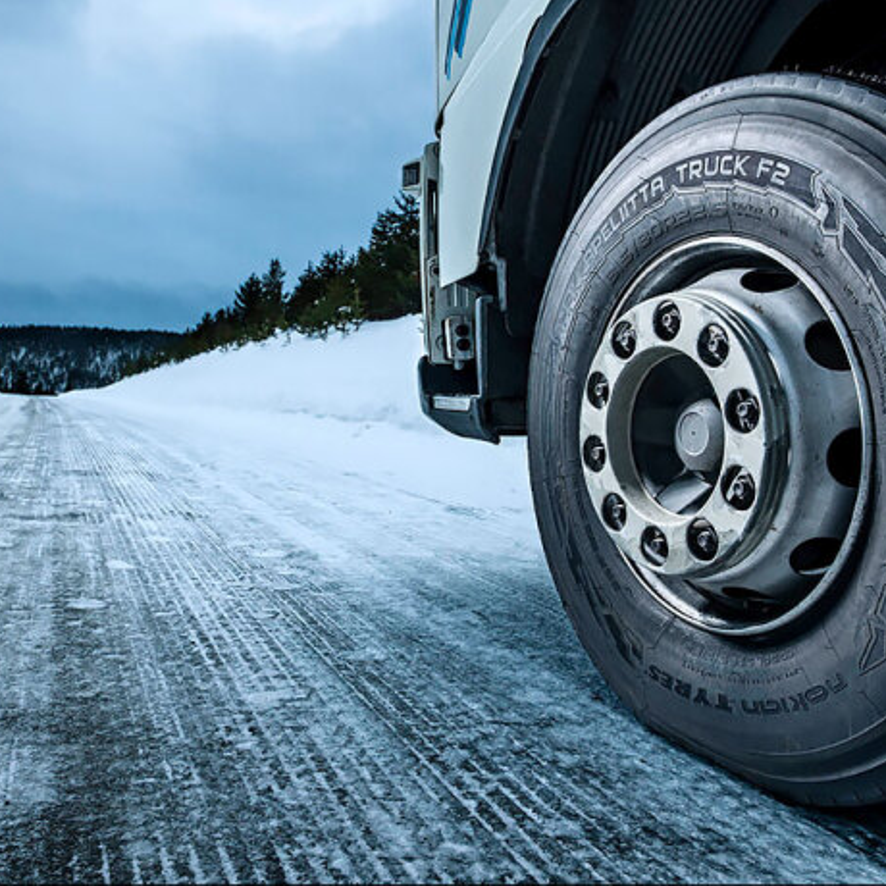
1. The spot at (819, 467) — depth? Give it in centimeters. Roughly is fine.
131 centimeters
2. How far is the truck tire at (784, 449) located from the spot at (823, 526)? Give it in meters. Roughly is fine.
0.12 meters
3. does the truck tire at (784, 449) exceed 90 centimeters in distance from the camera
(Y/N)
Y
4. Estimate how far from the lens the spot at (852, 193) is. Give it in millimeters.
1287 millimeters
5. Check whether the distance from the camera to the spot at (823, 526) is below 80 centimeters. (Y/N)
N
